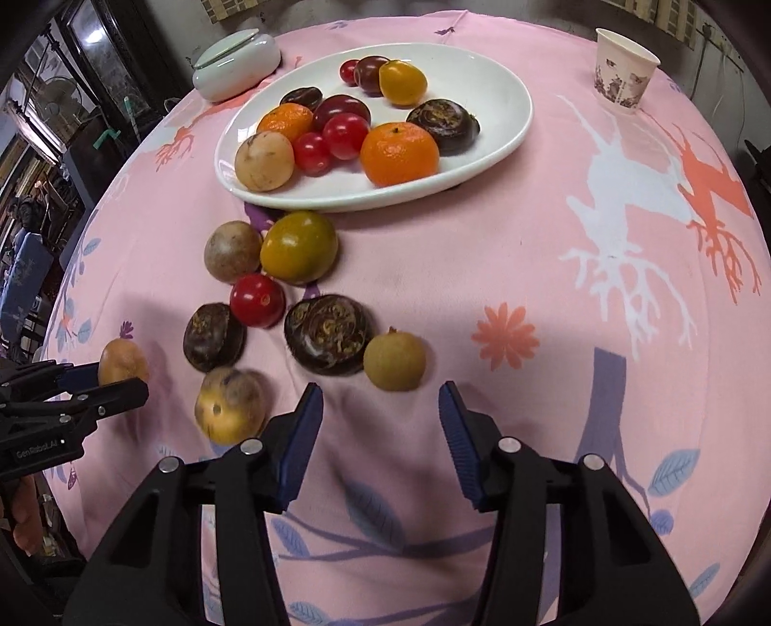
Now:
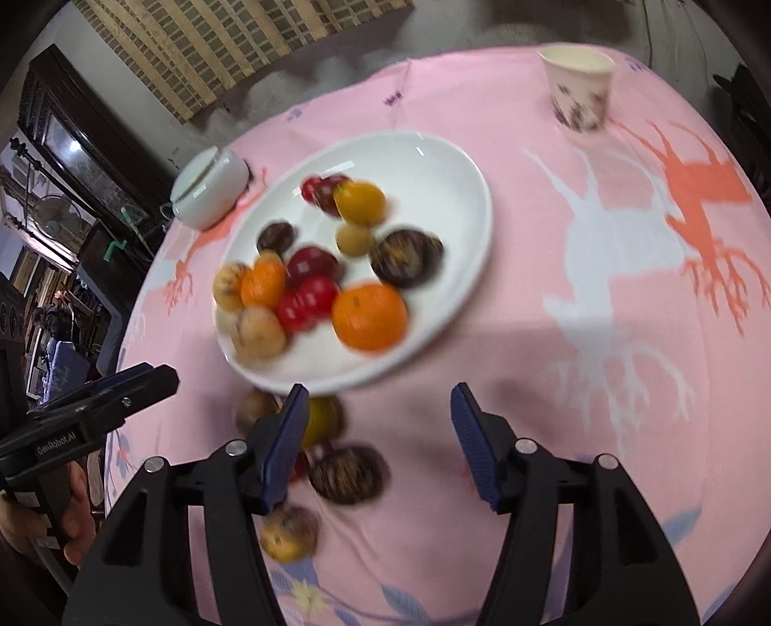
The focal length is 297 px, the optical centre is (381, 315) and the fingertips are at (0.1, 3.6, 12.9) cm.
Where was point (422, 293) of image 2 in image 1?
[451, 158]
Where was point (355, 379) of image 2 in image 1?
[374, 198]
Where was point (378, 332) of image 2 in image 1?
[411, 162]
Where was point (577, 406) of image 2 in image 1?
[595, 294]
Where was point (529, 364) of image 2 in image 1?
[550, 243]
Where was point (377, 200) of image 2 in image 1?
[420, 83]
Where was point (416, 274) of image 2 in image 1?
[453, 133]
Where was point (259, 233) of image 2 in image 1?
[284, 95]
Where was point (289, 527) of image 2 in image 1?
[233, 390]
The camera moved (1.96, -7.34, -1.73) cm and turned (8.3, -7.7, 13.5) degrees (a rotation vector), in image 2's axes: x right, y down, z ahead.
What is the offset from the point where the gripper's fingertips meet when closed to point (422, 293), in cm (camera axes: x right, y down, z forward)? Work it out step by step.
Same point in image 1: (451, 158)
Lens distortion: too large to triangulate
Depth by eye ≈ 19.6 cm
Right of the camera = (x - centre x) * depth / focal length = (422 - 381) * 19.6 / 297 = 2.7 cm
Down from the camera = (y - centre y) * depth / focal length = (293 - 315) * 19.6 / 297 = -1.5 cm
Offset = (right, down, depth) - fingertips = (2.7, -1.5, 19.6) - (0.1, 3.6, 12.9) = (2.6, -5.1, 6.7) cm
Is that point where the fingertips would close? no
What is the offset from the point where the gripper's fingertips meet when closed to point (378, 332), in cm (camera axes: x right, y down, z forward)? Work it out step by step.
Same point in image 1: (411, 162)
Lens distortion: too large to triangulate
Depth by eye ≈ 16.7 cm
Right of the camera = (x - centre x) * depth / focal length = (378 - 381) * 16.7 / 297 = -0.2 cm
Down from the camera = (y - centre y) * depth / focal length = (332 - 315) * 16.7 / 297 = 1.0 cm
Offset = (right, down, depth) - fingertips = (-0.2, 1.0, 16.7) - (0.1, 3.6, 12.9) = (-0.3, -2.6, 3.8) cm
Is that point where the fingertips would close? no
